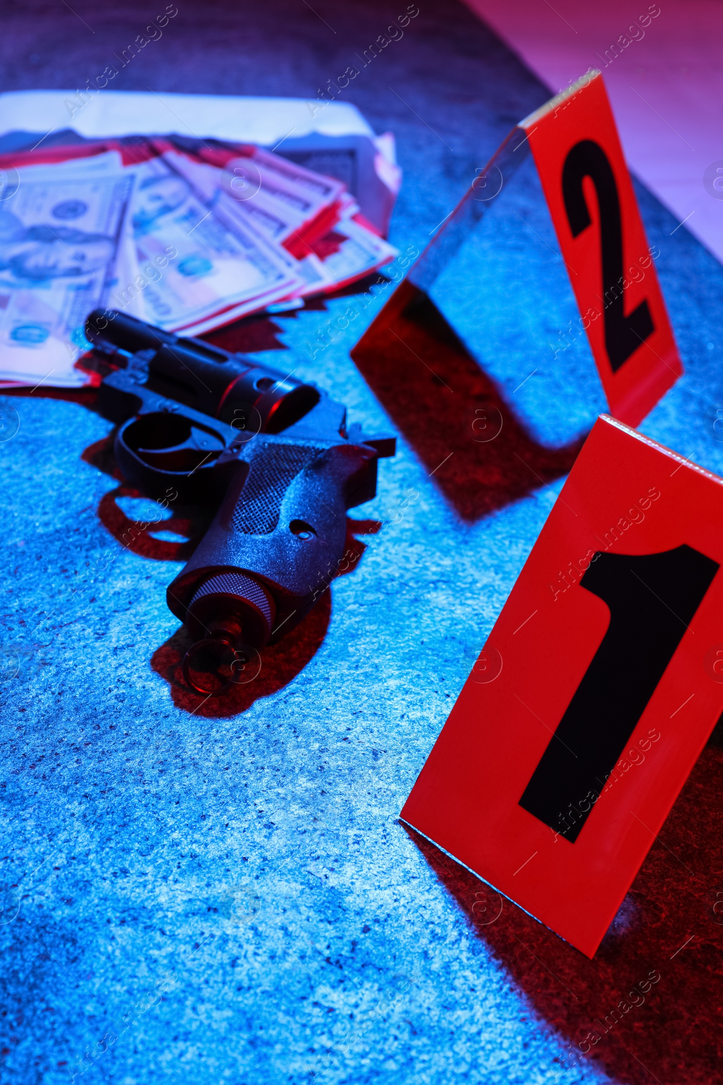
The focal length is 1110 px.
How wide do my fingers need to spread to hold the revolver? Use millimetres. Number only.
106

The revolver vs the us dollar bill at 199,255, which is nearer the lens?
revolver

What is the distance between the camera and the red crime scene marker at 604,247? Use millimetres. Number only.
421

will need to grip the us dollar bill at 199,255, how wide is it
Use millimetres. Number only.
59

